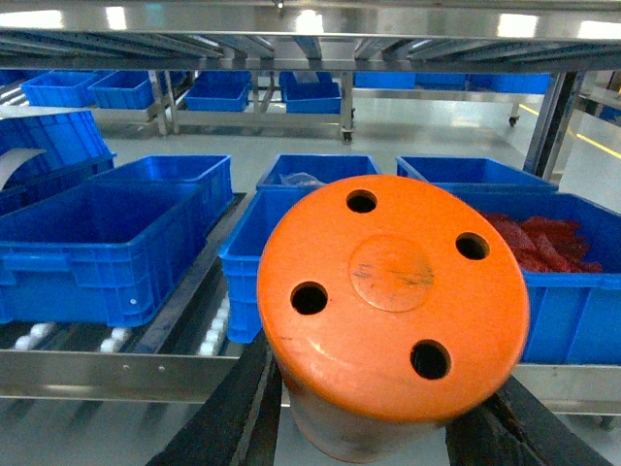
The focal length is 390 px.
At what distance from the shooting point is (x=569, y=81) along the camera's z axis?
112.6cm

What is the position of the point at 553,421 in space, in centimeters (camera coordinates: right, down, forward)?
(4.2, 3.2, 6.8)

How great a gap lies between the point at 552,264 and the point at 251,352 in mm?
872

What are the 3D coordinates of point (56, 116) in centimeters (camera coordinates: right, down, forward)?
(-77.4, -37.5, 115.5)

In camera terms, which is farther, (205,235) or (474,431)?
(205,235)

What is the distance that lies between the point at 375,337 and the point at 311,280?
0.045 feet

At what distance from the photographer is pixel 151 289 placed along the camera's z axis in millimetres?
713

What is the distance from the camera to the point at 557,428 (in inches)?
2.63

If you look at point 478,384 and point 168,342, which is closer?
point 478,384

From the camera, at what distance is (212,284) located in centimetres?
88.5

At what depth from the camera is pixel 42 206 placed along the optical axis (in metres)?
0.850

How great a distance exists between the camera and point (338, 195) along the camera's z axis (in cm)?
7.1

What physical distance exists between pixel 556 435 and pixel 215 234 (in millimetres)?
1126

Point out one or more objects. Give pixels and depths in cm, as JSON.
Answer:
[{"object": "orange cap", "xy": [393, 292], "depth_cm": 6.4}]

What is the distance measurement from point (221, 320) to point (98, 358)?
0.680 feet

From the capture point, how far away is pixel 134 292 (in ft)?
2.201

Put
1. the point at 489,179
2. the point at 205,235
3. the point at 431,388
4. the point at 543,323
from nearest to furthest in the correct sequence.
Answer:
the point at 431,388
the point at 543,323
the point at 205,235
the point at 489,179

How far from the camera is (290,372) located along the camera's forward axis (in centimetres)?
6.4
